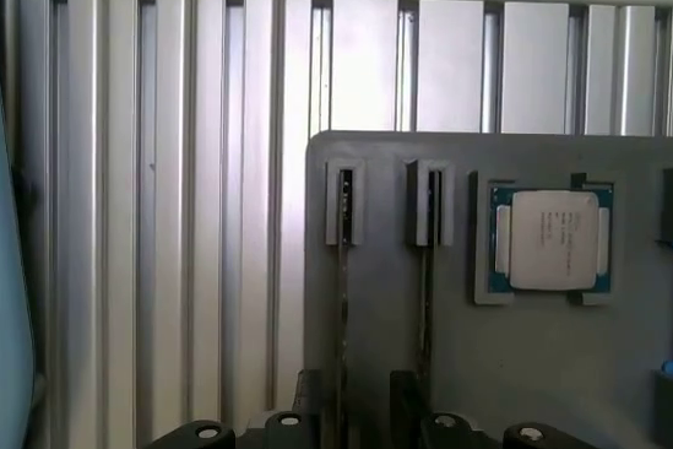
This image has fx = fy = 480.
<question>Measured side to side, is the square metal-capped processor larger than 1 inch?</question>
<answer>Yes</answer>
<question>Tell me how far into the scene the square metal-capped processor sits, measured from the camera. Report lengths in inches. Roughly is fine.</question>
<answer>8 inches</answer>
